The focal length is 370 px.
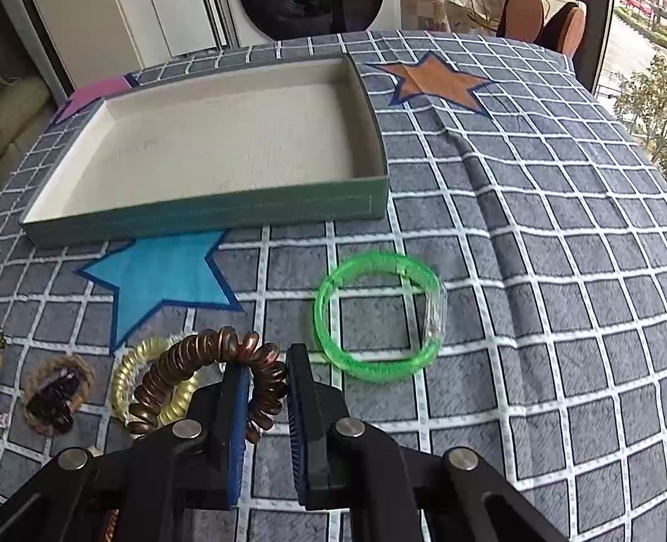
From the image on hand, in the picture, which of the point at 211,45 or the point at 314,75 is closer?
the point at 314,75

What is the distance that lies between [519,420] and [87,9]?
4.005 ft

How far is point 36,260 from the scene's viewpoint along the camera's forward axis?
24.3 centimetres

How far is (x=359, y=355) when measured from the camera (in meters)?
0.19

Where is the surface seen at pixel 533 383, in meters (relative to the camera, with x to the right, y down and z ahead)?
(0.112, 0.060, 0.177)

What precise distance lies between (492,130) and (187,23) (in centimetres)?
124.0

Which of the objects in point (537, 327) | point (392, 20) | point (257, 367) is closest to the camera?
point (257, 367)

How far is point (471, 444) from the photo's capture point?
0.16 meters

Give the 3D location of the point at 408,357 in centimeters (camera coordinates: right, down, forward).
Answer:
(4.1, 4.5, 19.2)

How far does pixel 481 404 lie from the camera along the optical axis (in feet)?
0.57

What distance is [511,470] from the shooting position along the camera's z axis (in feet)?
0.48

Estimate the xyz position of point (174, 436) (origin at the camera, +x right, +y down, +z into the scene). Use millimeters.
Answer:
(-32, 35, 67)

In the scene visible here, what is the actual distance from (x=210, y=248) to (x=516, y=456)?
0.22 meters

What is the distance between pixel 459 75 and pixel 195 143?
1.000 ft

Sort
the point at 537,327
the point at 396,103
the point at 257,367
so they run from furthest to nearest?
the point at 396,103 > the point at 537,327 > the point at 257,367

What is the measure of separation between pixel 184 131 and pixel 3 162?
83.4cm

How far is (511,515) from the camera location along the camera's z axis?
5.2cm

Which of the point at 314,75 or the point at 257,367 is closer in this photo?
the point at 257,367

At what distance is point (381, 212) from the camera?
24.2 centimetres

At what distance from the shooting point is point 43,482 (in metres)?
0.04

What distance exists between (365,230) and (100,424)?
0.20m

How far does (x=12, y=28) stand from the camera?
0.66m
